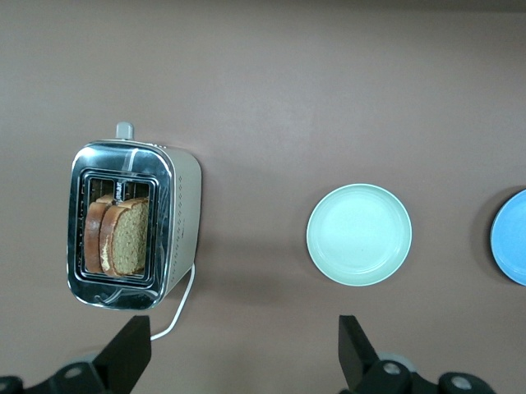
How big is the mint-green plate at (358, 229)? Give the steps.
Physical size ≈ 19.9 cm
Edges: (306, 234), (411, 234)
Size in the image = 411 - 306 = 105 px
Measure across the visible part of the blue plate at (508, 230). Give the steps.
Physical size ≈ 14.6 cm
Edges: (508, 200), (508, 276)
Size in the image = 276 - 200 = 76 px
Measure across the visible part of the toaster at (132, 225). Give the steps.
Physical size ≈ 24.7 cm
Edges: (129, 309), (137, 141)
Size in the image = √((137 - 129)² + (309 - 141)²) = 168 px
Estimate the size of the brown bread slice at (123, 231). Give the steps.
Physical size ≈ 10.3 cm
Edges: (121, 275), (125, 201)
Size in the image = √((125 - 121)² + (275 - 201)²) = 74 px
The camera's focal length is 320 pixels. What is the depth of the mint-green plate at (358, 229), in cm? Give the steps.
Distance from the camera = focal length · physical size / size in the image = 320 · 19.9 / 105 = 60.6 cm
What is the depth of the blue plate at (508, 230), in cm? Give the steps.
Distance from the camera = focal length · physical size / size in the image = 320 · 14.6 / 76 = 61.5 cm
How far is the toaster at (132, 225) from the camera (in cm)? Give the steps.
Distance from the camera = focal length · physical size / size in the image = 320 · 24.7 / 168 = 47.0 cm
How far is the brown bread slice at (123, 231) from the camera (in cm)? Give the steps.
Distance from the camera = focal length · physical size / size in the image = 320 · 10.3 / 74 = 44.5 cm
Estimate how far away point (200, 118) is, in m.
0.617
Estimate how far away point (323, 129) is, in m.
0.609
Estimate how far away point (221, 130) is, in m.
0.618
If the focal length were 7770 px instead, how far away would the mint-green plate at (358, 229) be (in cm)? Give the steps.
Distance from the camera = focal length · physical size / size in the image = 7770 · 19.9 / 105 = 1472.6 cm
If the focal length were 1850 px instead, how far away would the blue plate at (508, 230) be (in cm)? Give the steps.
Distance from the camera = focal length · physical size / size in the image = 1850 · 14.6 / 76 = 355.4 cm
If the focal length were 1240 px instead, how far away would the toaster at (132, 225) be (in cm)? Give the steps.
Distance from the camera = focal length · physical size / size in the image = 1240 · 24.7 / 168 = 182.3 cm
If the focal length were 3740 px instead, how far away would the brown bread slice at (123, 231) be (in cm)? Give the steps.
Distance from the camera = focal length · physical size / size in the image = 3740 · 10.3 / 74 = 520.6 cm
